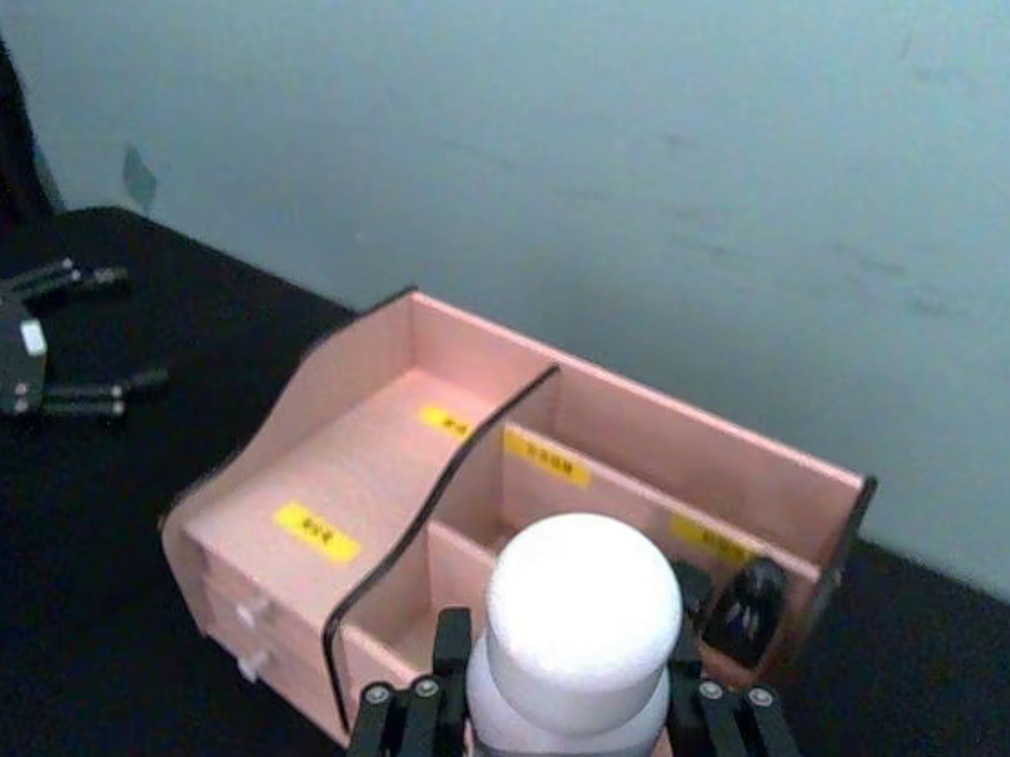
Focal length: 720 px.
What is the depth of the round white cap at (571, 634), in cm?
12.3
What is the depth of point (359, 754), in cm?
12.2
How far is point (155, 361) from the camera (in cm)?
59.5
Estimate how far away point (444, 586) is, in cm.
34.6
